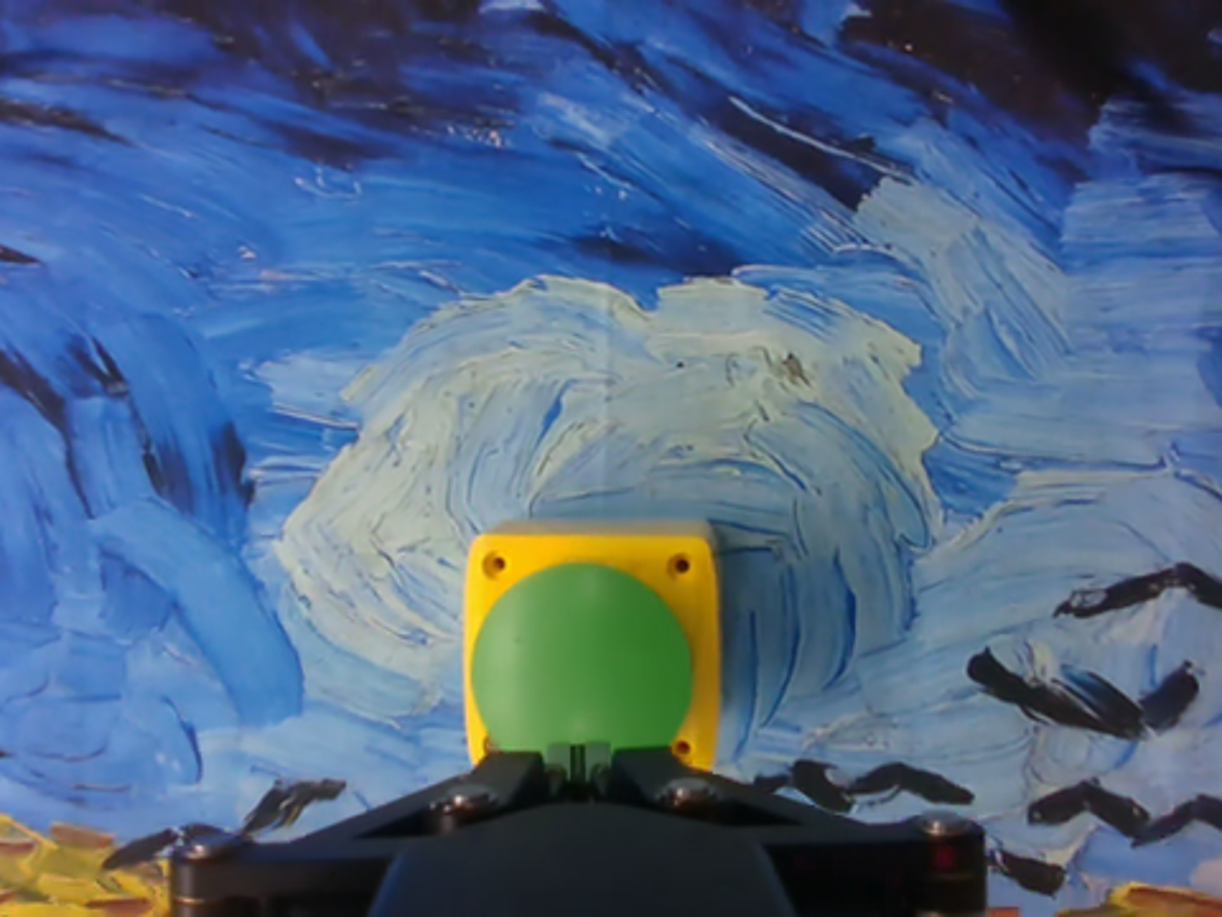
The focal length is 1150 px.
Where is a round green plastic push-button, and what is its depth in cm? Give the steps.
Location: (581, 658)
Edges: (471, 659), (687, 653)
Size in pixels = √((687 − 471)² + (659 − 653)²) = 216 px
Physical size ≈ 5.7 cm
Depth = focal length × physical size / size in pixels = 1150 × 5.7 / 216 = 30.3 cm
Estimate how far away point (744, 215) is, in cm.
37.7
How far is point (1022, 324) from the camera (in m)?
0.37
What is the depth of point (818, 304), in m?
0.38
